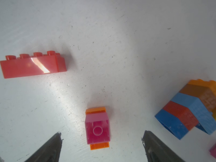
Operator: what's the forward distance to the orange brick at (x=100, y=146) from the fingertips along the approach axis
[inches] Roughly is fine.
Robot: About 1 in
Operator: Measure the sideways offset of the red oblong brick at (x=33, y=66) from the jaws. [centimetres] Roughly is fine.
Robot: 8 cm to the left
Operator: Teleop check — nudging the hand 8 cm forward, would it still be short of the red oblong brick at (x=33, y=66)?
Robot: No
